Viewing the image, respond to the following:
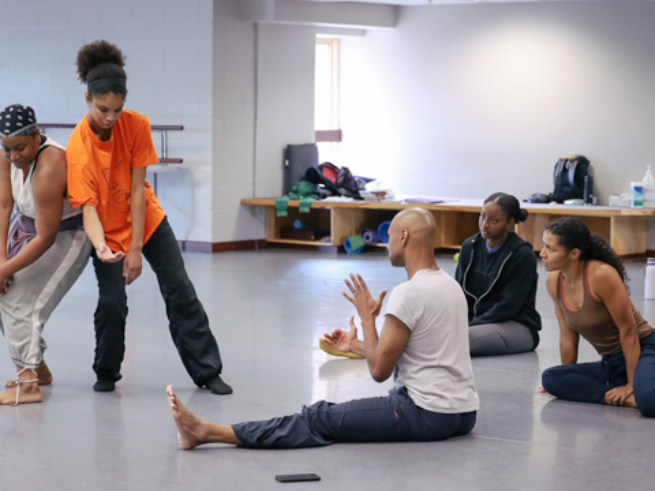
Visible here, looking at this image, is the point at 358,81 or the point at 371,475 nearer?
the point at 371,475

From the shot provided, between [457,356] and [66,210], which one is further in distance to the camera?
[66,210]

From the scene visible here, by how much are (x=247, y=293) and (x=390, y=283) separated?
4.36 ft

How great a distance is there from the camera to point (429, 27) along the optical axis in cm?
1169

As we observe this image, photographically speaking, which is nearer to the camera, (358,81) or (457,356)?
(457,356)

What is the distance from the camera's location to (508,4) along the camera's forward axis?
1122 centimetres

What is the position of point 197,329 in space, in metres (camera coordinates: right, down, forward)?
(-0.58, 0.37, 4.49)

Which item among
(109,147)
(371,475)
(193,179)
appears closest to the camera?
(371,475)

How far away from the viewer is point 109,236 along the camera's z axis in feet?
14.1

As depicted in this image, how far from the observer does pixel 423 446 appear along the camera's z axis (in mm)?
3668

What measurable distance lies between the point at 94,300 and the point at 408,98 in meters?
5.81

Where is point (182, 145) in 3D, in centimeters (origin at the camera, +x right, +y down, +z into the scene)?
(-154, -106, 1063)

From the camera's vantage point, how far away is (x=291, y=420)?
366 cm

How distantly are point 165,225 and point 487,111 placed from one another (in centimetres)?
743

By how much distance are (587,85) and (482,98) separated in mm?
1232

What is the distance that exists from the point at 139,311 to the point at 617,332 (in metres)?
3.49

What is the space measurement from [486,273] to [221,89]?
5.69 metres

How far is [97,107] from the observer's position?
4.03 meters

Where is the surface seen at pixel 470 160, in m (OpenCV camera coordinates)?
(1.63, -0.98, 11.55)

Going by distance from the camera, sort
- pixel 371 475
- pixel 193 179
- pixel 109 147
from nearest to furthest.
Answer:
pixel 371 475, pixel 109 147, pixel 193 179

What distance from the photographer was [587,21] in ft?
34.9

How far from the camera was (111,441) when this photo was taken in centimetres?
375

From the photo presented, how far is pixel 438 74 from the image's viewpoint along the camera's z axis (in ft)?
38.3
